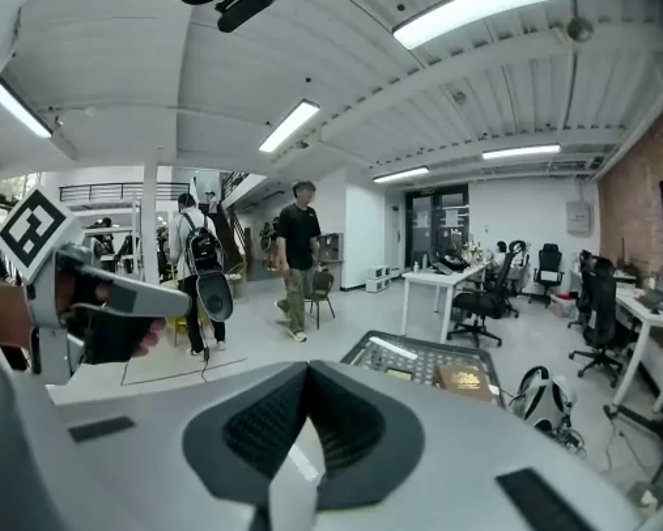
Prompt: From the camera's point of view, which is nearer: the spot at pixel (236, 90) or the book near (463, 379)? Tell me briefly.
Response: Going with the book near (463, 379).

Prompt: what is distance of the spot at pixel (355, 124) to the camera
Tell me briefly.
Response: 2.34 meters.

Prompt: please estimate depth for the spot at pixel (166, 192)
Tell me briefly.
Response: It's 3.07 meters away.

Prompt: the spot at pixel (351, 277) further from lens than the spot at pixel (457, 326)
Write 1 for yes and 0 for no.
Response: 1

